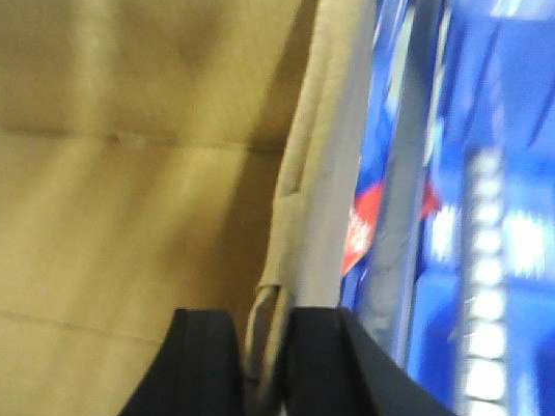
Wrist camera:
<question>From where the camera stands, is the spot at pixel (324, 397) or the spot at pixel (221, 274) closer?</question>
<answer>the spot at pixel (324, 397)</answer>
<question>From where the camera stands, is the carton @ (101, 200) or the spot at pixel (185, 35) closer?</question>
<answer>the spot at pixel (185, 35)</answer>
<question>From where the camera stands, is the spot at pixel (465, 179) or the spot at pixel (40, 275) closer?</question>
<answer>the spot at pixel (40, 275)</answer>
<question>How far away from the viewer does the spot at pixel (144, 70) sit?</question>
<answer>about 0.320 m</answer>
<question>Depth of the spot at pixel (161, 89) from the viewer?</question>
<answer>about 0.332 m</answer>
